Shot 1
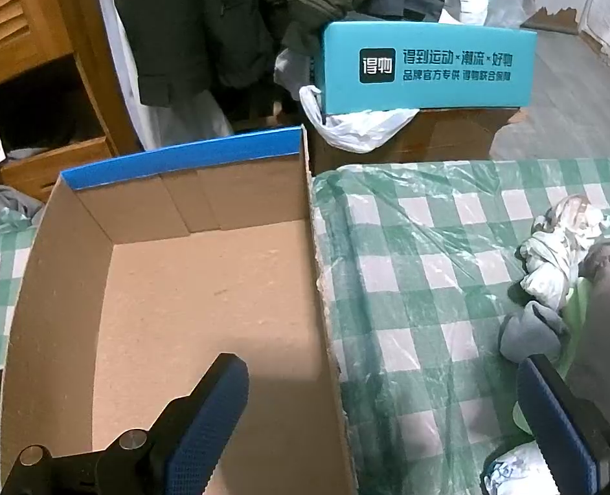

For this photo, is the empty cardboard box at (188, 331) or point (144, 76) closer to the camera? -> the empty cardboard box at (188, 331)
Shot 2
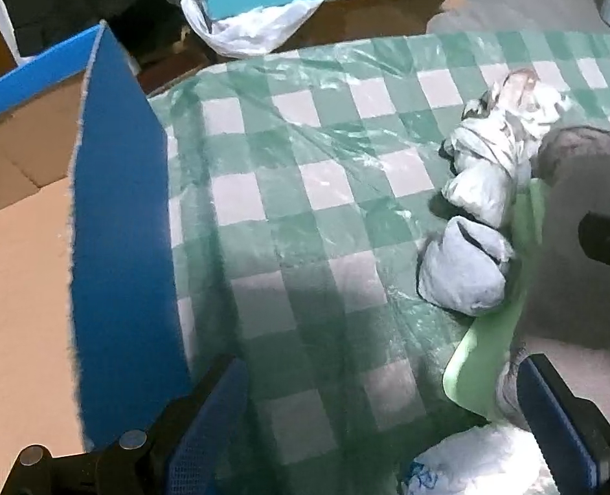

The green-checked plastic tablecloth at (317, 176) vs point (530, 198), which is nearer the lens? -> point (530, 198)
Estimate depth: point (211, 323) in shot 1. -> around 33 centimeters
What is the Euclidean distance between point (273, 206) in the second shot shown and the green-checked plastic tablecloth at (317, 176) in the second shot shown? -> around 4 centimeters
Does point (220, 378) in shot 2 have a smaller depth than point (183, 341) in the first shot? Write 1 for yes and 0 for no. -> 1
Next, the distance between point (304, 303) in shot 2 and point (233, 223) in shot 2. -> around 6 centimeters
